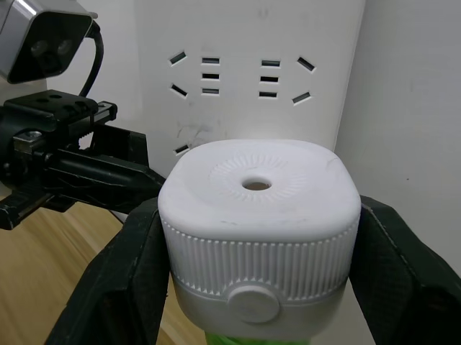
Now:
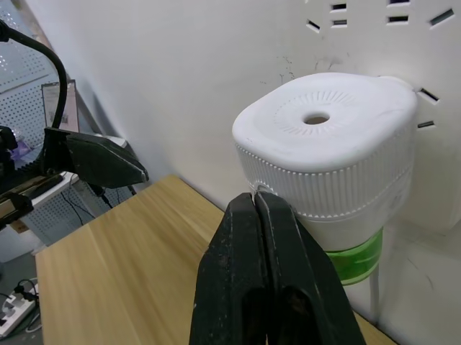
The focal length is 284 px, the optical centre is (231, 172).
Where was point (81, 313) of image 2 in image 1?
out of view
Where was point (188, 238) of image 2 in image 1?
[58, 229]
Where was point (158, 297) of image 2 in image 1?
[12, 290]
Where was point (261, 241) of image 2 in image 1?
on the gripper
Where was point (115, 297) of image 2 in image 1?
out of view
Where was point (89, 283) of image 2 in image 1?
out of view
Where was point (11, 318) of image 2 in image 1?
out of view
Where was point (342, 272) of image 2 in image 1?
on the gripper
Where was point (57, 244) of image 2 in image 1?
out of view
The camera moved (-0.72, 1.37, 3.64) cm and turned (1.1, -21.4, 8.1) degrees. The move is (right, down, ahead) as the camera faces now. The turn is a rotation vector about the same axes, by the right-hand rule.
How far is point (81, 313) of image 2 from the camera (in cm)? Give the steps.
Same point in image 1: out of view, so can't triangulate
Estimated depth ≈ 36.0 cm
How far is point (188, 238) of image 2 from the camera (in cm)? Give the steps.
Same point in image 1: (58, 229)
Lens distortion: small
Without the rotation = (58, 229) rotated by (-1.1, 21.4, -8.1) degrees = (189, 241)
Disparity in y = 241 - 238 = 3 px, too small to triangulate
Estimated depth ≈ 41.9 cm
